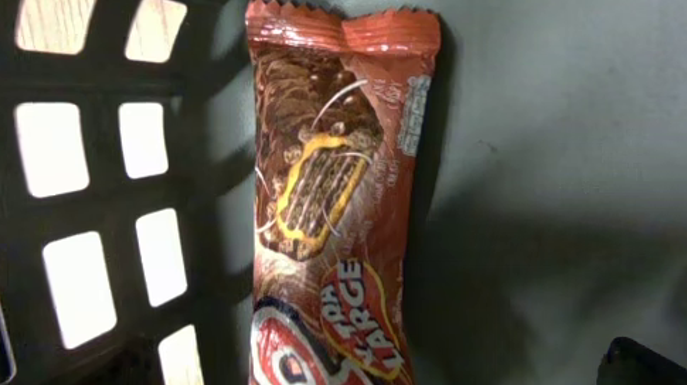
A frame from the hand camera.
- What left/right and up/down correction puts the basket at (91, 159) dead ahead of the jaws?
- Pointing the fingers straight at the basket at (91, 159) calls for a shift of 6.6 centimeters left and 3.4 centimeters up.
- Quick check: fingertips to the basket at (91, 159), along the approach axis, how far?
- The fingertips would draw level with the basket at (91, 159) after a forward move of 3.0 centimeters.
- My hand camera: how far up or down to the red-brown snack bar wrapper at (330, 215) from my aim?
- In tool coordinates, the vertical delta from the gripper's pointing axis to the red-brown snack bar wrapper at (330, 215) is 2.3 centimeters up.
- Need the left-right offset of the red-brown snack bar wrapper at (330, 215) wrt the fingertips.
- The off-center distance of the red-brown snack bar wrapper at (330, 215) from the gripper centerline is 0.9 centimeters left.
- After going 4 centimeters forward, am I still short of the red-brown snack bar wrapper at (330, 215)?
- no
